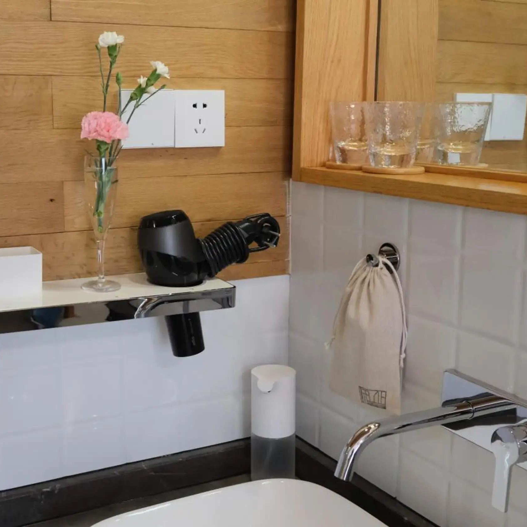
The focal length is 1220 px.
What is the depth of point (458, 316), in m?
1.666
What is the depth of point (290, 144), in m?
1.985
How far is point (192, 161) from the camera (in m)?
1.905
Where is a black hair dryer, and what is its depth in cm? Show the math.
Position in the image: (197, 259)
Endpoints: (167, 327), (255, 214)
Apparent span = √((255 - 167)² + (327 - 214)²) = 143 px
Physical span ≈ 21.4 cm
Distance from the camera = focal length × physical span / apparent span = 1220 × 21.4 / 143 = 182.6 cm
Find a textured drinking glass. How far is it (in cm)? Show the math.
Position in the image: (393, 133)
Endpoints: (388, 168), (396, 102)
Apparent span = √((396 - 388)² + (168 - 102)²) = 66 px
Physical span ≈ 9.8 cm
Distance from the camera = focal length × physical span / apparent span = 1220 × 9.8 / 66 = 181.2 cm
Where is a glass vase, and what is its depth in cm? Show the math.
Position in the image: (100, 213)
Endpoints: (99, 157), (101, 292)
Apparent span = √((101 - 99)² + (292 - 157)²) = 135 px
Physical span ≈ 19.6 cm
Distance from the camera = focal length × physical span / apparent span = 1220 × 19.6 / 135 = 177.1 cm
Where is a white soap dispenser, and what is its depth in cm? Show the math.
Position in the image: (273, 422)
Endpoints: (271, 477), (273, 364)
Apparent span = √((273 - 271)² + (477 - 364)²) = 113 px
Physical span ≈ 18.0 cm
Distance from the camera = focal length × physical span / apparent span = 1220 × 18.0 / 113 = 194.3 cm
